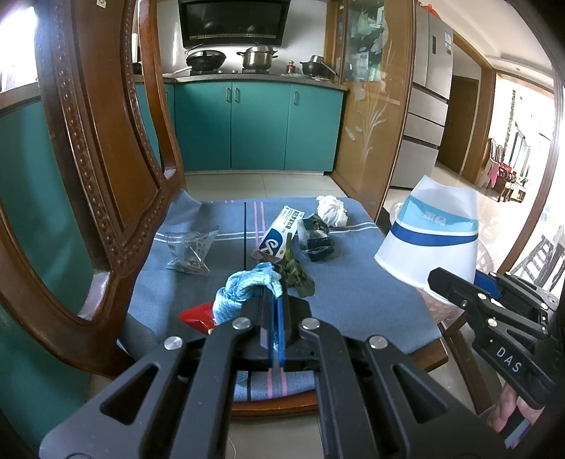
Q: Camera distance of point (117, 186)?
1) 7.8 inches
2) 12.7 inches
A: 1
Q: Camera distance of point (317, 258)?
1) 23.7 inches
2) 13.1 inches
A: 2
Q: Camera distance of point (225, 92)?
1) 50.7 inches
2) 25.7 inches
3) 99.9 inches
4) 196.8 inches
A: 1
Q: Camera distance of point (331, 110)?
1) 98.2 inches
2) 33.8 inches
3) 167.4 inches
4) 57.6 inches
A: 4
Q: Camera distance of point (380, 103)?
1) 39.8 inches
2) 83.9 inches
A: 1
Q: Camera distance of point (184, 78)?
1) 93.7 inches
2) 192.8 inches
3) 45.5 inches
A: 3
